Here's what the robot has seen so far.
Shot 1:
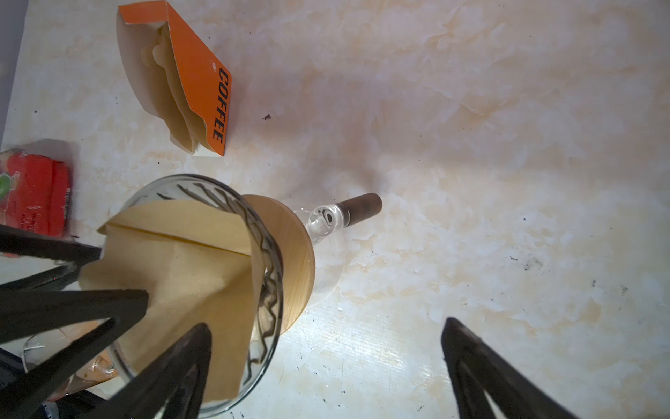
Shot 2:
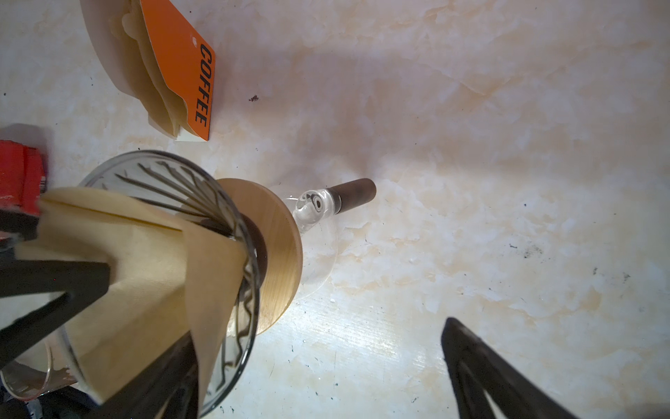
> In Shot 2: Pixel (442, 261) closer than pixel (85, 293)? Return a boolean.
False
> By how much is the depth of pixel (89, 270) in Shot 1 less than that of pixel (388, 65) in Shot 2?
13.1 cm.
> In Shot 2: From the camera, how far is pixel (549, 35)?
22.5 cm.
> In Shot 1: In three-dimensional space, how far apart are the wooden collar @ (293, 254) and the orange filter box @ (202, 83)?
22.3 cm.
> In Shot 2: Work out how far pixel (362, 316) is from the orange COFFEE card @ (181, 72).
30.8 cm.
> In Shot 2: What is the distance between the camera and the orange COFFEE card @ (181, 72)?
24.4 cm.
